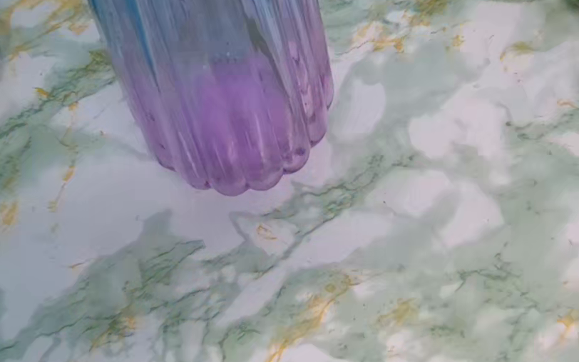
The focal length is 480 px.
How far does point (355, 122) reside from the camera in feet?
0.94

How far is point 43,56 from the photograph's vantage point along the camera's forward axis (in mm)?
302

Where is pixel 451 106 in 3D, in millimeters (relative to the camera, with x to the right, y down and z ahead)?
(96, -41, 288)

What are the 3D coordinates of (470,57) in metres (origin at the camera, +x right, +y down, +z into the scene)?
(0.111, -0.070, 0.297)

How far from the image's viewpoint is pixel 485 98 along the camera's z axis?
28.9 centimetres

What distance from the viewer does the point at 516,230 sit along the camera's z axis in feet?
0.87

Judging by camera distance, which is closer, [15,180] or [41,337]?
[41,337]

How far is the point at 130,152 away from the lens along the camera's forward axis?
282mm

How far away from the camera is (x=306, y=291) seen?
25.6 cm

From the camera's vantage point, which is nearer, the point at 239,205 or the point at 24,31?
the point at 239,205

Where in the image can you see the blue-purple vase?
(224, 36)

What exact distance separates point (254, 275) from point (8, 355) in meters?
0.14

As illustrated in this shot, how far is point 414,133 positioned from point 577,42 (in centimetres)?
11.8

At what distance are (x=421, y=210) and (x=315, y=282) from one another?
2.79 inches

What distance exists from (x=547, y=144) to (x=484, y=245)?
0.07 metres

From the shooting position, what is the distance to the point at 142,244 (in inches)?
10.45

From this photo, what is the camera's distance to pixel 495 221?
10.49 inches
